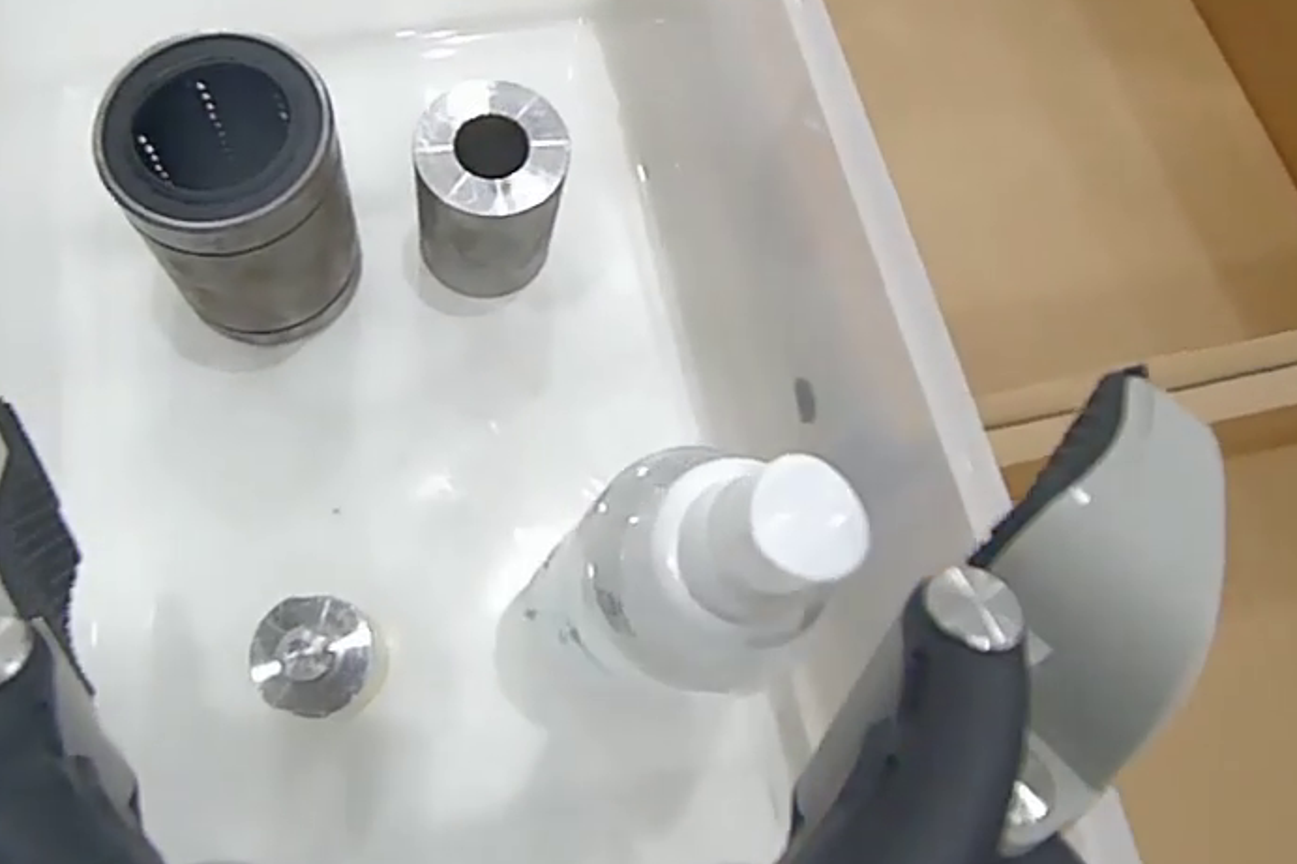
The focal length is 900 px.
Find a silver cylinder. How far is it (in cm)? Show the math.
Pixel: (212, 143)
Edges: (189, 39), (265, 342)
Span in pixels = √((265 - 189)² + (342 - 39)²) = 312 px
Actual span ≈ 7.8 cm
Depth = focal length · actual span / span in pixels = 900 · 7.8 / 312 = 22.5 cm
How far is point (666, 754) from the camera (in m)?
0.220
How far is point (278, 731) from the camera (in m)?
0.216
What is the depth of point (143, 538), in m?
0.230
